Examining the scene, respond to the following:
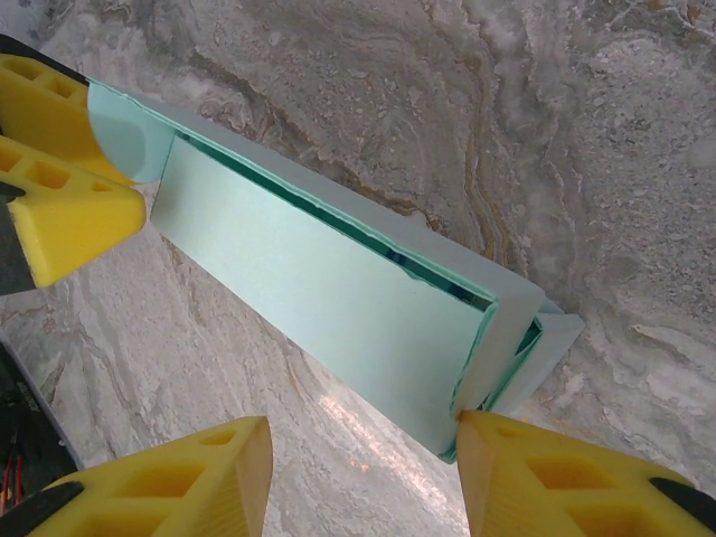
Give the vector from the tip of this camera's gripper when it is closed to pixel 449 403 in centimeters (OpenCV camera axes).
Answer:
(2.1, -0.3, 1.2)

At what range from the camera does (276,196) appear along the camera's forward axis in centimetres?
13.6

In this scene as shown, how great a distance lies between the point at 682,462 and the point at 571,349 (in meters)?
0.06

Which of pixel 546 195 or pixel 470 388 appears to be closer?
pixel 470 388

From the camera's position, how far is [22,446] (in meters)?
0.39

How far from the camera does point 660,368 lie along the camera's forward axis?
0.17 m

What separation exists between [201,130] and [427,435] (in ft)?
0.42

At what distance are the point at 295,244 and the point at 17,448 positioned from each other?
417 millimetres

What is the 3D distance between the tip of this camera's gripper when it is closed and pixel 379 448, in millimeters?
144

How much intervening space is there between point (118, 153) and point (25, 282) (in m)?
0.06

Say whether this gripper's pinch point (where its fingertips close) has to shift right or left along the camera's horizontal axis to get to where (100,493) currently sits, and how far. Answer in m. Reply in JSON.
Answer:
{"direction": "left", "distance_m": 0.038}

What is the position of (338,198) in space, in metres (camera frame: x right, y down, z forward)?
(-0.007, -0.023, 0.142)

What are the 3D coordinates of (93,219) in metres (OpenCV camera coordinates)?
(-0.085, -0.016, 0.139)

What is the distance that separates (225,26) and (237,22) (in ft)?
0.04

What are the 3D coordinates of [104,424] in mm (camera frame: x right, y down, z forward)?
(-203, 124, 344)

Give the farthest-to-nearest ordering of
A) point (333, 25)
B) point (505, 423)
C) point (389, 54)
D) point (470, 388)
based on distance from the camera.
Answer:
point (333, 25) > point (389, 54) > point (470, 388) > point (505, 423)

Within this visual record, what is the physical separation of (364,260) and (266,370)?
0.17 meters

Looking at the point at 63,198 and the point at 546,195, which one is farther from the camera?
the point at 546,195

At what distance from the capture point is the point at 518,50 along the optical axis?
215 millimetres

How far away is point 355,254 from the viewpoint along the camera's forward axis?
4.67 inches

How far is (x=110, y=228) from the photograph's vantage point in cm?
14.6

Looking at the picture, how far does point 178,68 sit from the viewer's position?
1.164ft

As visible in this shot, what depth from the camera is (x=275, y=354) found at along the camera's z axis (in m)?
0.27

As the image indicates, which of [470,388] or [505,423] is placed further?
[470,388]

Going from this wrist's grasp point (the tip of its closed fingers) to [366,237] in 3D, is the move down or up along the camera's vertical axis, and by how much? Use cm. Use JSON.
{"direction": "up", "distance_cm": 4.4}

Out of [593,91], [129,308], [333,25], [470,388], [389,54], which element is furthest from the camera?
[129,308]

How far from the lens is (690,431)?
0.534 feet
